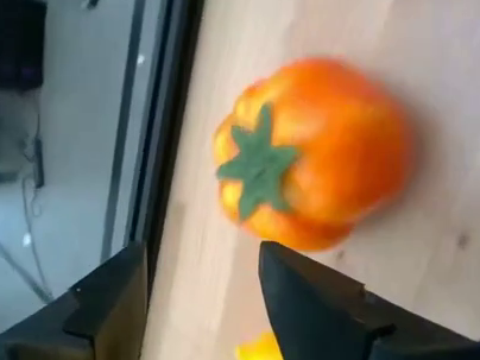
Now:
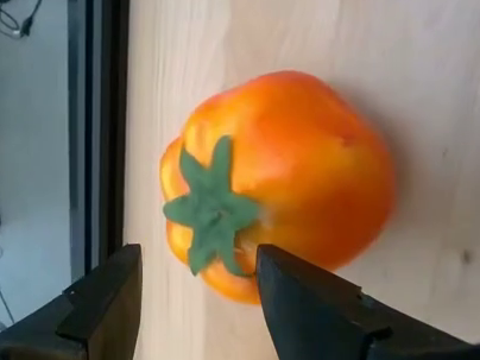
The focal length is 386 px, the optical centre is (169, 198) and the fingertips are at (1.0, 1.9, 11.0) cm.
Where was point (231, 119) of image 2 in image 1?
[275, 89]
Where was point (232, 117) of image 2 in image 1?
[276, 87]
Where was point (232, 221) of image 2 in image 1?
[275, 167]
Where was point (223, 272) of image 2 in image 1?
[266, 215]
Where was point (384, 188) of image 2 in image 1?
[401, 154]
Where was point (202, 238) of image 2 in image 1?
[250, 188]
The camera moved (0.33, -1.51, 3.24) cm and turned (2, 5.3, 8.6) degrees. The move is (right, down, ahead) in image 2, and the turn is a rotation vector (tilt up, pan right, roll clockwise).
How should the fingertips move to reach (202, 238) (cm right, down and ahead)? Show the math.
Same point in image 1: (250, 188)
Lens distortion: small
Without the rotation = (250, 188) rotated by (-2, -5.3, -8.6) degrees = (212, 192)
Disparity in y = 192 - 238 = -46 px
Pixels from centre = 192 - 198 = -6 px
Depth = (focal length · move down - pixels from centre · move ahead) / disparity = (386 · (-1.51) - (-6) · 3.24) / (-46) = (-582.86 - (-19.44)) / (-46) = -563.42 / (-46) = 12.2 cm
Right of the camera = (x - centre x) · depth / focal length = (202 - 169) · 12.2 / 386 = 1.0 cm
Down from the camera = (y - centre y) · depth / focal length = (238 - 198) · 12.2 / 386 = 1.3 cm
Offset = (right, down, depth) - fingertips = (1.0, 1.3, 12.2) - (1.0, 1.9, 11.0) = (0.0, -0.6, 1.2) cm
Is that point where the fingertips would close? maybe
